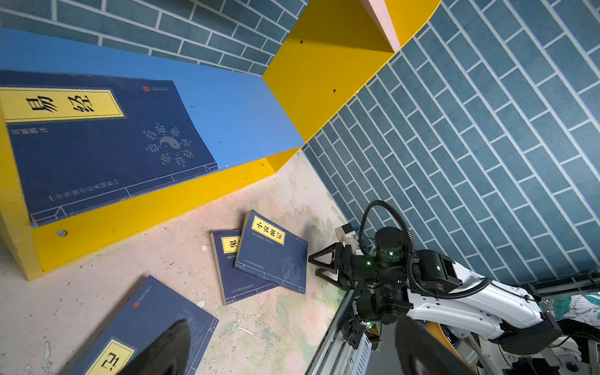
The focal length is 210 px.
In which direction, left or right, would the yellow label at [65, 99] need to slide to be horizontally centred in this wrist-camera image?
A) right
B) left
A) right

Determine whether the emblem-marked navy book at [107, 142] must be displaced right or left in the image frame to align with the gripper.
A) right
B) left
A) right

